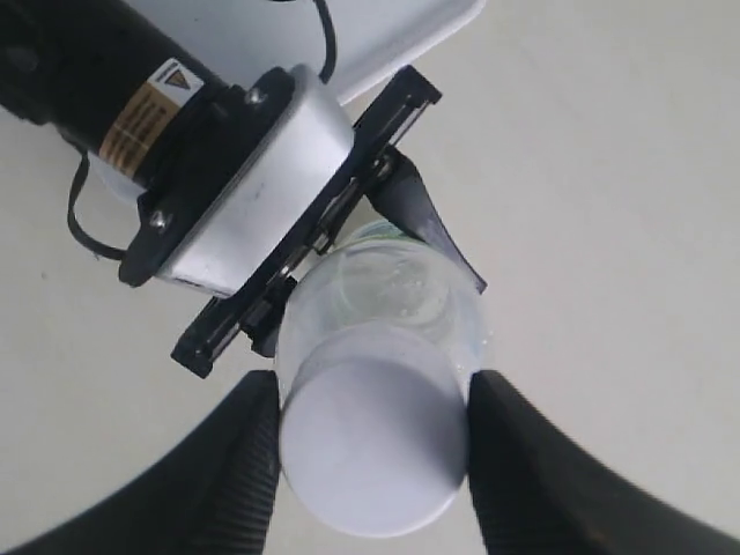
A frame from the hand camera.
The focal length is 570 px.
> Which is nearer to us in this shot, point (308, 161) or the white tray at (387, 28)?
point (308, 161)
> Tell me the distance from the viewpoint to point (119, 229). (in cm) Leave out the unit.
33.8
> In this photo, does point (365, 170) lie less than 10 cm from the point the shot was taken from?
No.
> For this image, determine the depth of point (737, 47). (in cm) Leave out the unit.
36.8
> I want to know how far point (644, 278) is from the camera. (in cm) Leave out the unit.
35.6
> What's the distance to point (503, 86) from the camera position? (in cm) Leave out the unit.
35.7
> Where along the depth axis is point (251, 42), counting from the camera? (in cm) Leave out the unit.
34.5
